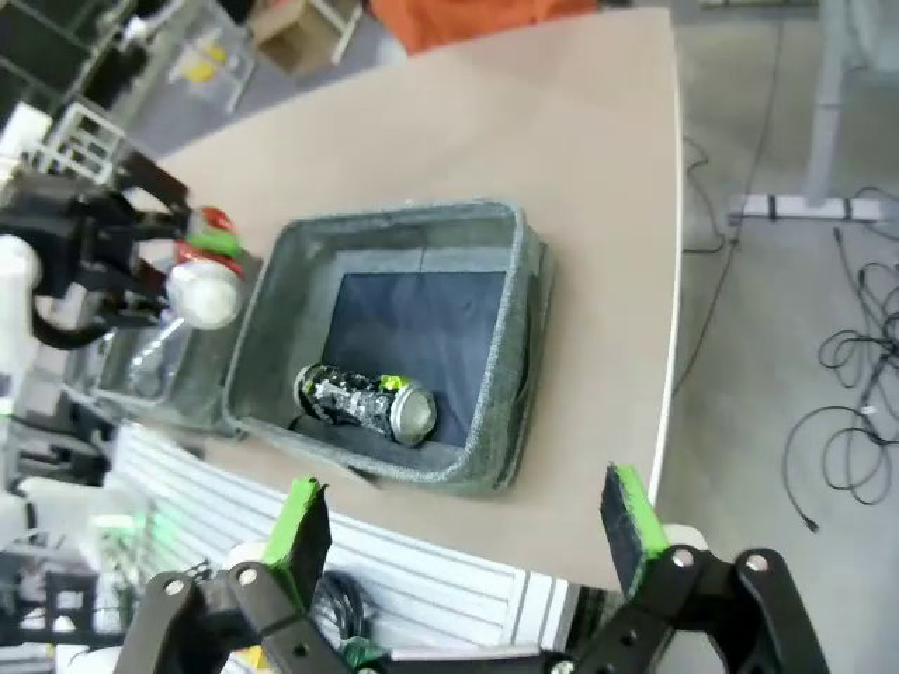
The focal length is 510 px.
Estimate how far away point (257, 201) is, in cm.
72.7
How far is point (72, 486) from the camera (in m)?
0.807
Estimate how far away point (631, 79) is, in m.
0.460
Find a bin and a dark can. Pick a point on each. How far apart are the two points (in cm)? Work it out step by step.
Bin: pixel (499, 381), depth ≈ 36.5 cm
Dark can: pixel (363, 398), depth ≈ 43.9 cm
Difference across the image ≈ 11.3 cm
Depth difference = 43.9 − 36.5 = 7.4 cm
Distance = √(difference across the image² + depth difference²) = √(11.3² + 7.4²) = 13.5 cm
